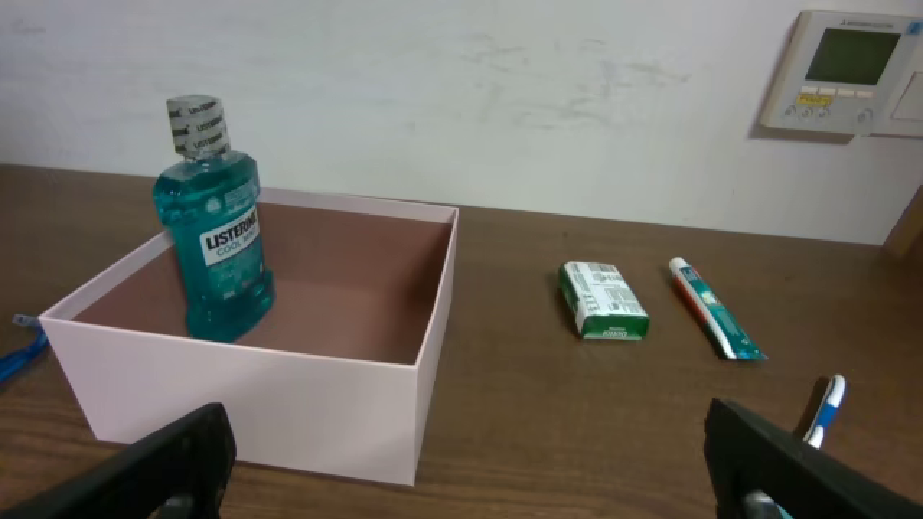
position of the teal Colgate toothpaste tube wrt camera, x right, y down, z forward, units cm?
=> [23.4, 7.3, 38.9]
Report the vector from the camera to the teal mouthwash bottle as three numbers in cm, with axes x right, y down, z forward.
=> [-15.8, -4.3, 29.4]
